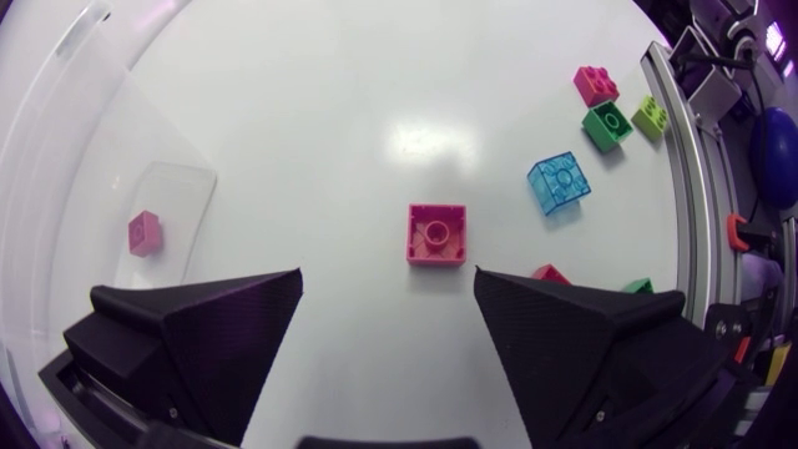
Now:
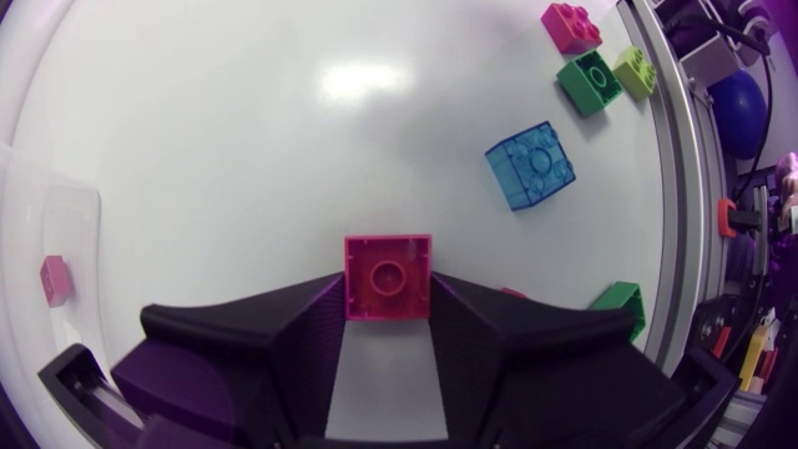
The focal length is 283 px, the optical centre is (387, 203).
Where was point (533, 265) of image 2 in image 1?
[561, 256]
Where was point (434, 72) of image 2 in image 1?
[494, 120]
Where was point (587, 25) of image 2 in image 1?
[607, 82]
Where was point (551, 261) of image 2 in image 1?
[576, 256]
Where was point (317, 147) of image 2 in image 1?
[413, 162]
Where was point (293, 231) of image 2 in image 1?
[392, 214]
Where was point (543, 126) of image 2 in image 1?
[566, 154]
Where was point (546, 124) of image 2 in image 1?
[569, 153]
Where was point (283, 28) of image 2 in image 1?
[389, 80]
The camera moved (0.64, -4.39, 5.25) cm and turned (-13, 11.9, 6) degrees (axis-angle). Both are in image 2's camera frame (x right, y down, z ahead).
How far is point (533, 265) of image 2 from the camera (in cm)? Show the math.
Match in image 1: (561, 256)
Lens distortion: too large to triangulate
Estimated depth ≈ 12.4 cm
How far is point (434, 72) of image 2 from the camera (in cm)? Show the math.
Match in image 1: (494, 120)
Lens distortion: too large to triangulate
Estimated depth ≈ 13.3 cm
